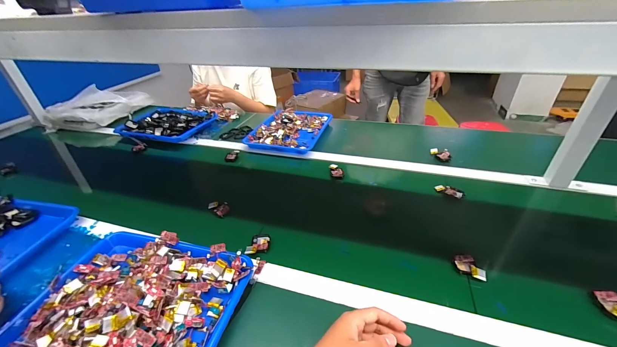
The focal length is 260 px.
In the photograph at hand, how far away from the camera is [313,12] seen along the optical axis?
26.6 cm

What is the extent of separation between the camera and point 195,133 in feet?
3.053

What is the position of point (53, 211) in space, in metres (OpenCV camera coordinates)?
(-0.631, 0.093, 0.653)

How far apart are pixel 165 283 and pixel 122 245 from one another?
0.644ft

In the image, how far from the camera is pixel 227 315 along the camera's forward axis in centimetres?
39.8

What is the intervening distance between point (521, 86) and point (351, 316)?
256.0cm

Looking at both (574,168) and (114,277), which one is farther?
(574,168)

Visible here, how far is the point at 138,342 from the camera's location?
0.358m

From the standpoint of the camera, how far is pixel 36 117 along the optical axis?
1.045 meters

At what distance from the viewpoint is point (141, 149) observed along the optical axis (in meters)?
0.900

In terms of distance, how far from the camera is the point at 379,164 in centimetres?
78.7

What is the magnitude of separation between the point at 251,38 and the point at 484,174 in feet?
2.279

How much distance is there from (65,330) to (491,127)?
70.41 inches

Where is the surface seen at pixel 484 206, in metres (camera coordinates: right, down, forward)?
(0.555, 0.103, 0.834)

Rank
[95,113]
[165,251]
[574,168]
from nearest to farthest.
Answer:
[165,251] < [574,168] < [95,113]

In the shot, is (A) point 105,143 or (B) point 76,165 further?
(B) point 76,165

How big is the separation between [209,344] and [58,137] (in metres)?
1.216

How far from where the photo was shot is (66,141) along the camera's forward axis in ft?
3.682

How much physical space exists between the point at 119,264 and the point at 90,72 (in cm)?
135.5

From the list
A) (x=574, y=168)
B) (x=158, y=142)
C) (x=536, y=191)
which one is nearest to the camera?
(x=574, y=168)

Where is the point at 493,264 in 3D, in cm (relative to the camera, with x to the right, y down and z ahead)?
(58.2, 28.5, 83.0)

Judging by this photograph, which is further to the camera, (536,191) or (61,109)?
(61,109)

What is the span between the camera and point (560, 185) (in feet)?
2.066
